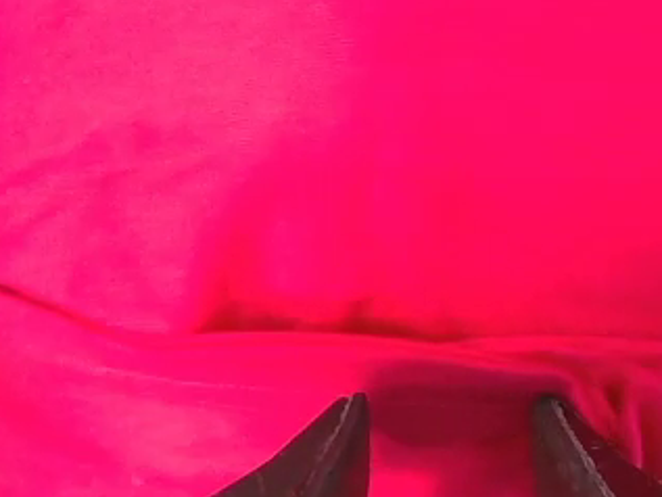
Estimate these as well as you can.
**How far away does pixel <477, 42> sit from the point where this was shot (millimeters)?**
134 mm

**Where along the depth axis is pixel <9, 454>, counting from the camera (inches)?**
8 in

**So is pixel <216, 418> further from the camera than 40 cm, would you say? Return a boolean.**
false

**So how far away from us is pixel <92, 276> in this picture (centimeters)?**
18 cm

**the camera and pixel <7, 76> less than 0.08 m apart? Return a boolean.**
false

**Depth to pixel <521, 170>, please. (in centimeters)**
13 cm

